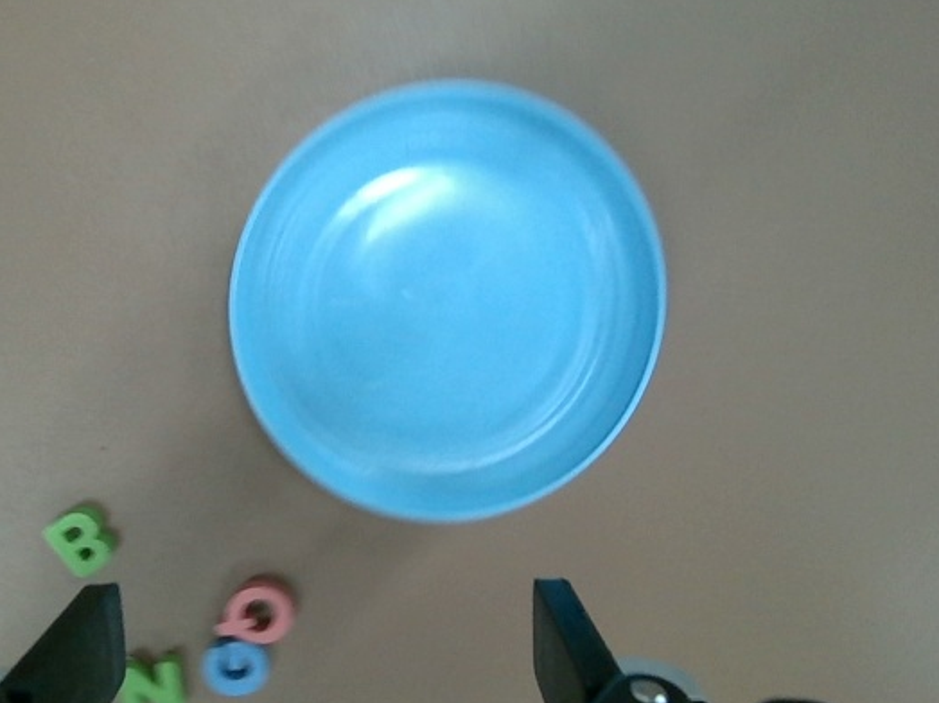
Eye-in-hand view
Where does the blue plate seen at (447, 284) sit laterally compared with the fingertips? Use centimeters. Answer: 4.8 centimeters to the right
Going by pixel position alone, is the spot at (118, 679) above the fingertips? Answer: no
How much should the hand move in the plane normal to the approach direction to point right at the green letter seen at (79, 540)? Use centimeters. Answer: 13.2 centimeters to the left, 5.8 centimeters down
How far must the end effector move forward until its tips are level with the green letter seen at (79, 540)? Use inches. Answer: 6.8 inches
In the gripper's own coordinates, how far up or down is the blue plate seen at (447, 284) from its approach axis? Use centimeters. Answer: 6.7 centimeters up
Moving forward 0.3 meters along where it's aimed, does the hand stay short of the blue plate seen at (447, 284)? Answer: no
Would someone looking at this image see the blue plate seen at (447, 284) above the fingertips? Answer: yes
